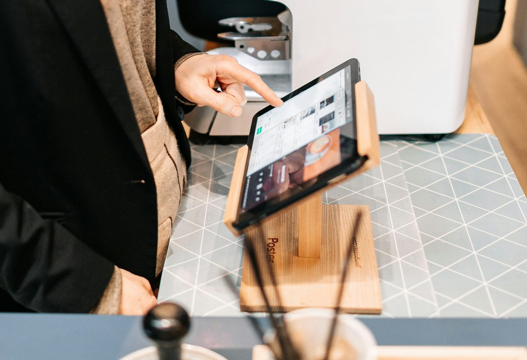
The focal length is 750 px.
Which is further off, the point at (209, 148) or the wooden tablet stand at (315, 239)?
A. the wooden tablet stand at (315, 239)
B. the point at (209, 148)
Answer: B.
Has the point at (310, 66) got more than 300 cm of space between it and the camera?
A. Yes
B. No
Answer: B.
Let me know the depth of the tablet at (300, 145).
A. 677.0 cm
B. 187.5 cm
C. 356.3 cm
D. 98.7 cm
Answer: D.
